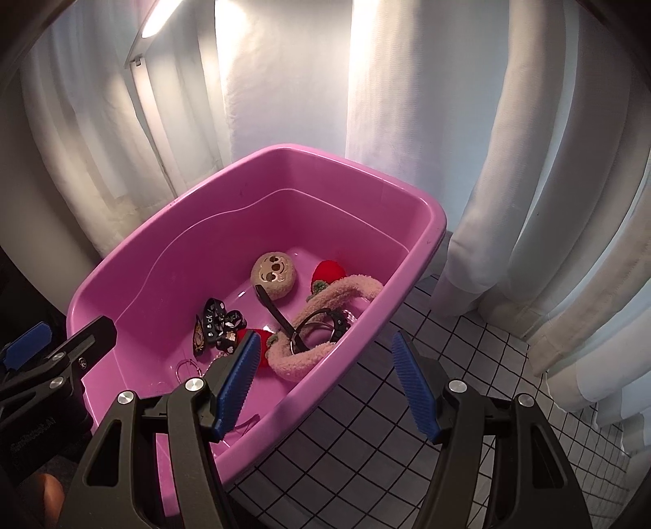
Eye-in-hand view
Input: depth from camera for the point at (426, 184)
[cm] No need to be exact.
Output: 23 cm
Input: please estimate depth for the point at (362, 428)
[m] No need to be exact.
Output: 0.26 m
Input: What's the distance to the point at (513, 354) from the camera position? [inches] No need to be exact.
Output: 12 in
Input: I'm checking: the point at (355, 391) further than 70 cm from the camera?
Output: No
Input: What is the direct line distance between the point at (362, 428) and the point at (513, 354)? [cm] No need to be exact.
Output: 26 cm
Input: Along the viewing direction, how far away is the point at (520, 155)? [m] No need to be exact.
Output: 0.14 m
